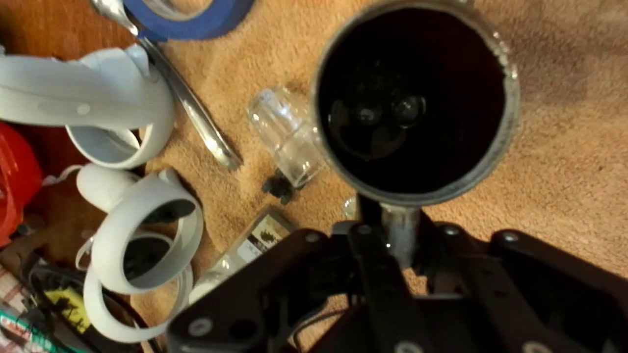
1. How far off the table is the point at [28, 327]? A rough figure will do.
0.02 metres
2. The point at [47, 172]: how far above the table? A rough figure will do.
0.00 metres
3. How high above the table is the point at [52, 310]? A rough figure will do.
0.02 metres
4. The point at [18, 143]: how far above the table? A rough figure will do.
0.02 metres
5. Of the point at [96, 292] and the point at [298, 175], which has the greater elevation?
the point at [96, 292]
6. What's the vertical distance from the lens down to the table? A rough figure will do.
0.26 metres
